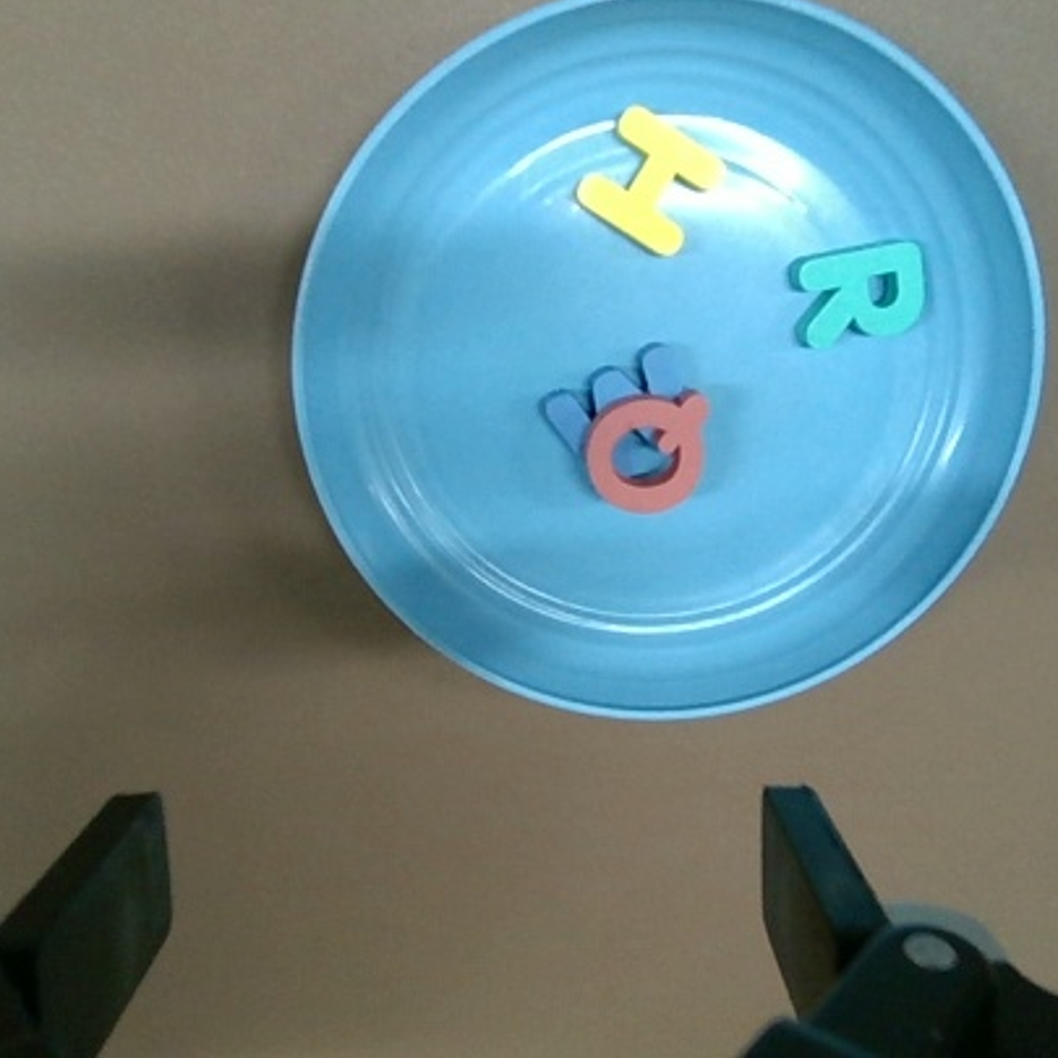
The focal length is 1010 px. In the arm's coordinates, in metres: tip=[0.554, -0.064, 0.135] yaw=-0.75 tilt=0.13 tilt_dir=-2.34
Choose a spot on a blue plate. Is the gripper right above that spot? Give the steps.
Blue plate: pixel (466, 293)
Going straight down, the gripper lands at: (491, 526)
Gap right in the picture ~ -0.006 m
Gap up in the picture ~ 0.067 m
Picture right, in the arm's axes = (cos(yaw), sin(yaw)) = (cos(-0.75), sin(-0.75)) = (0.732, -0.682)
Picture up, in the arm's axes = (-sin(yaw), cos(yaw)) = (0.682, 0.732)
Move = gap right * picture right + gap up * picture up = -0.006 * (0.732, -0.682) + 0.067 * (0.682, 0.732) = (0.041, 0.053) m
Target = tip + move = (0.554, -0.064) + (0.041, 0.053) = (0.595, -0.011) m
Distance to move = sqrt(0.041**2 + 0.053**2) = 0.067 m
Lined up (within 0.02 m)? 0.067 >= 0.02, so no
